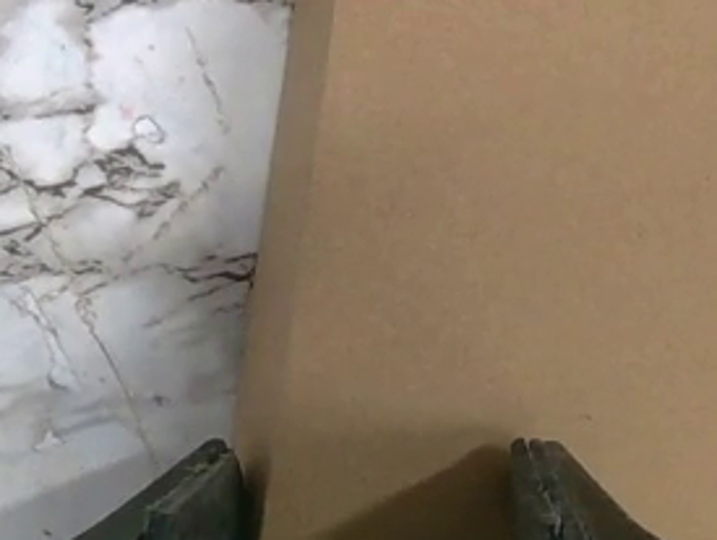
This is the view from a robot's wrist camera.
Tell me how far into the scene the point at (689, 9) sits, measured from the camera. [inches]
Maybe 6.3in.
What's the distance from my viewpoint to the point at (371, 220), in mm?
I'd say 144mm.
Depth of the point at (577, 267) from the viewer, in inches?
6.0in from the camera.
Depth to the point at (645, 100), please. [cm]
Maybe 15.7cm.
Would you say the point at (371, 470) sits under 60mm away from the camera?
no
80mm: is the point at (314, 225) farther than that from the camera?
yes
